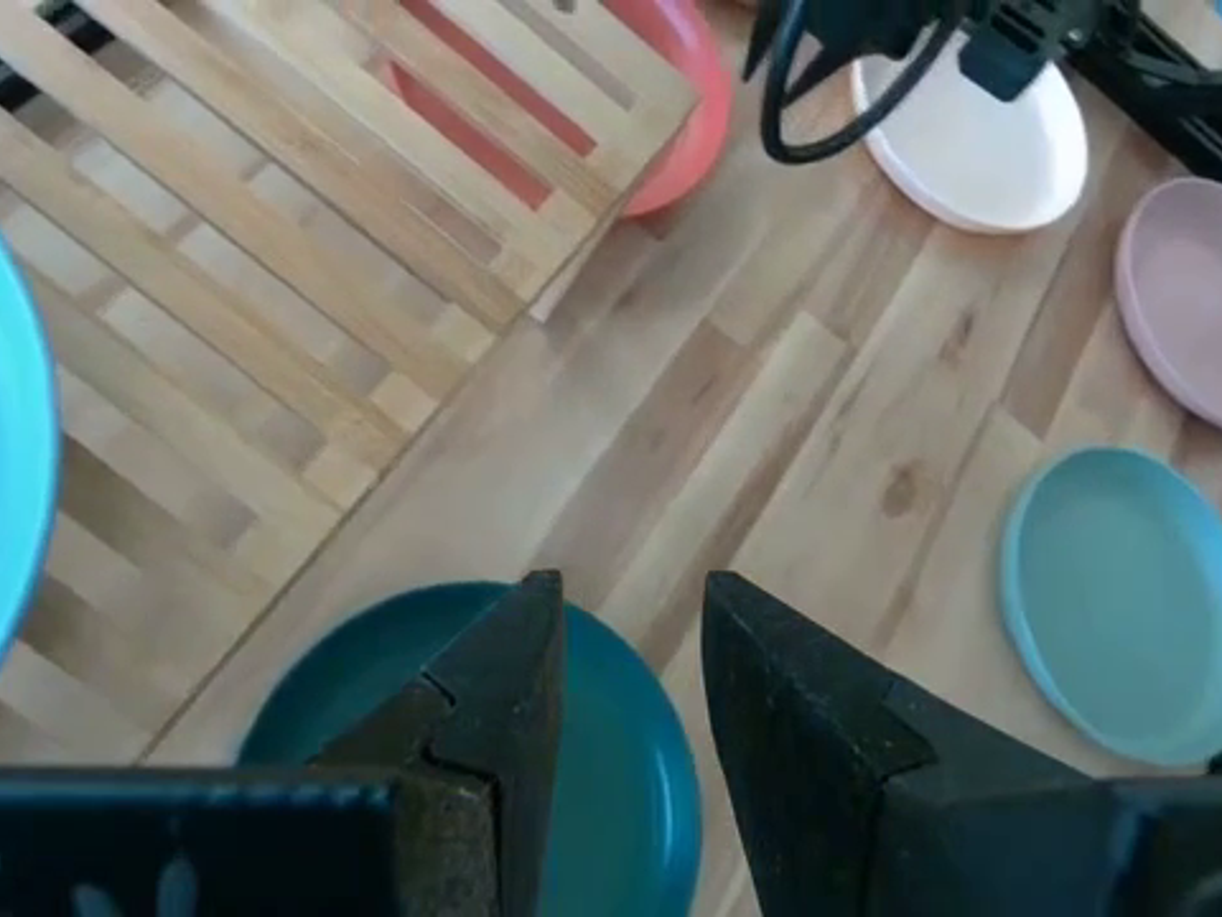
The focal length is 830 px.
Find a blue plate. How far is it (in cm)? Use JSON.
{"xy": [1126, 584], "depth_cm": 50.6}
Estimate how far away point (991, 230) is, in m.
0.54
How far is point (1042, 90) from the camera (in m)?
0.60
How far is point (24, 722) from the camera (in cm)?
18.3
